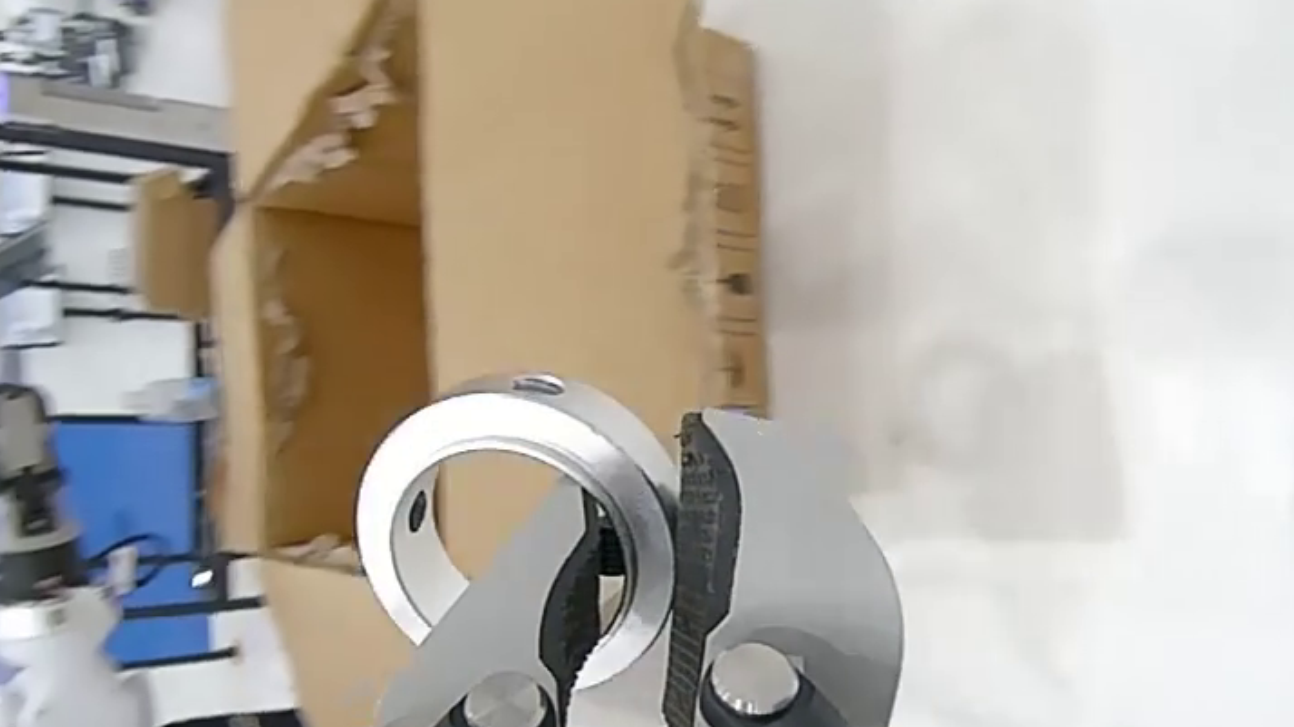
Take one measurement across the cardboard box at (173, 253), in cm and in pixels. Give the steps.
True size ≈ 22.8 cm
Opposite edges: (173, 171), (173, 314)
Size in the image = 314 − 171 = 143 px
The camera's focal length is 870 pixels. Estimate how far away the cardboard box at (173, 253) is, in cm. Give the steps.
Depth = focal length × true size / size in the image = 870 × 22.8 / 143 = 138.7 cm
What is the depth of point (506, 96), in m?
0.272
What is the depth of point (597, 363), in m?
0.251
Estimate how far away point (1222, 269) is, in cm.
24.1
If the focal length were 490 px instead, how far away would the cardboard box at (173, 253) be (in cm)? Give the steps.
Depth = focal length × true size / size in the image = 490 × 22.8 / 143 = 78.1 cm
